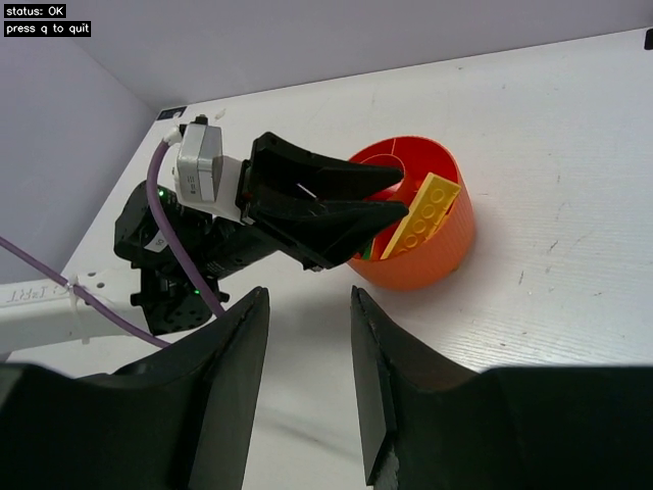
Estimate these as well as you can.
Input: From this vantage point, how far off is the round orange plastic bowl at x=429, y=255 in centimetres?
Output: 36.6 centimeters
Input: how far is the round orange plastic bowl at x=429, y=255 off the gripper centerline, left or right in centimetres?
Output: 9.9 centimeters right
